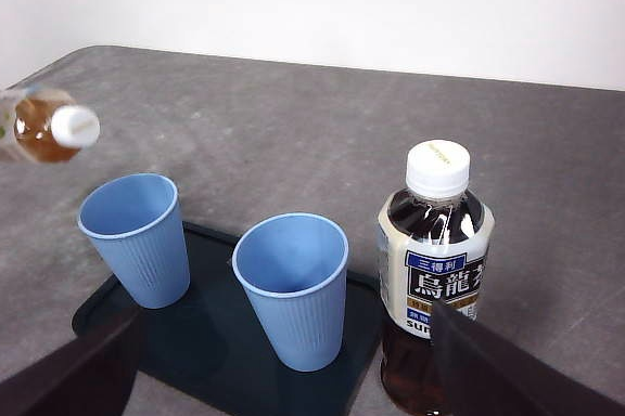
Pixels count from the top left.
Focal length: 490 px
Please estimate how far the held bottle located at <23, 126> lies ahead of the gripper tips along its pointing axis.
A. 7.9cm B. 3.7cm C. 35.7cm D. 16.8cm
D. 16.8cm
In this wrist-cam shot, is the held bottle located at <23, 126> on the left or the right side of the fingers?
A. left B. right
A. left
